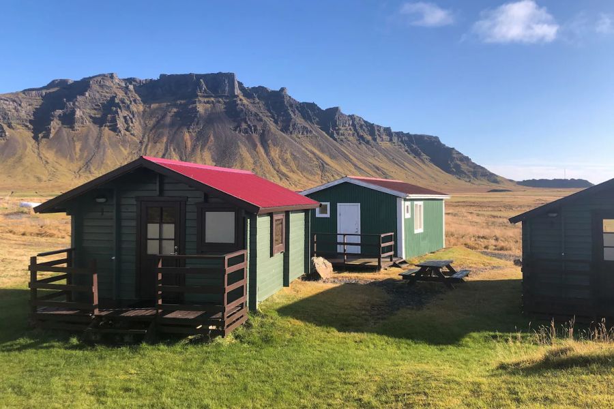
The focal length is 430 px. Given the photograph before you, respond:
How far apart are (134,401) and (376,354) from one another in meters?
4.07

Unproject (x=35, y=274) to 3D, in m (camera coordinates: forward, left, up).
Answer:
(8.85, 5.56, -1.43)

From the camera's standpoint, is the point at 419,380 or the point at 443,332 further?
the point at 443,332

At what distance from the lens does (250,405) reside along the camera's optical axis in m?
5.70

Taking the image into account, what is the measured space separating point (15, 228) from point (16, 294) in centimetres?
2202

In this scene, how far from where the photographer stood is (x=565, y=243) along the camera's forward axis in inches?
427

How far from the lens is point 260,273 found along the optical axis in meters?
10.4

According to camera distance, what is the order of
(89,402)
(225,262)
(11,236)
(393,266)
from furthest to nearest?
(11,236) → (393,266) → (225,262) → (89,402)

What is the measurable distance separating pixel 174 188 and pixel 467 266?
13.1 meters

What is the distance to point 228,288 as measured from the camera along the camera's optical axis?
835 cm

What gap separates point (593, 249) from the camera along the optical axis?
34.4ft

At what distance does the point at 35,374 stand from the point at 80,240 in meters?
4.02

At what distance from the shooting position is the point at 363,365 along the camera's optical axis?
7012 millimetres

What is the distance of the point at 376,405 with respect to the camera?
213 inches

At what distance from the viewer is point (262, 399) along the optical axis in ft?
19.2

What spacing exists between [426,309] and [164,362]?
6.67 meters

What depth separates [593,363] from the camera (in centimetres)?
601

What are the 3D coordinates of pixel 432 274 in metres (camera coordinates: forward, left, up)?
(15.48, -4.51, -2.51)

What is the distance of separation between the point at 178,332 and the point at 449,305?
703cm

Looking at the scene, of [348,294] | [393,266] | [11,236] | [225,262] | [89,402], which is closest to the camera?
[89,402]

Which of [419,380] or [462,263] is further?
[462,263]

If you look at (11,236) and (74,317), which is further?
(11,236)

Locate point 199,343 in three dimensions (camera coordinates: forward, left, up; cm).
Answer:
(818, 204, -263)
